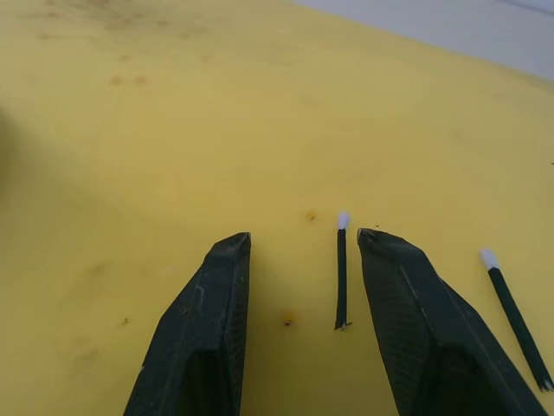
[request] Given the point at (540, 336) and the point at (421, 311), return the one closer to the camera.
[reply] point at (421, 311)
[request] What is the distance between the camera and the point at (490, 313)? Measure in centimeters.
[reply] 10.7
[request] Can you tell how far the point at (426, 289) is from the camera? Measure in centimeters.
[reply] 6.7
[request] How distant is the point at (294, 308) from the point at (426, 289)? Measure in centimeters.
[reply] 4.3
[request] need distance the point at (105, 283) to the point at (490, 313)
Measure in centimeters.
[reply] 12.0
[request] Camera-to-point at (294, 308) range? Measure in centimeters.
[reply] 10.0
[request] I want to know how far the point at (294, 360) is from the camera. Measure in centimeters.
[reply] 8.9
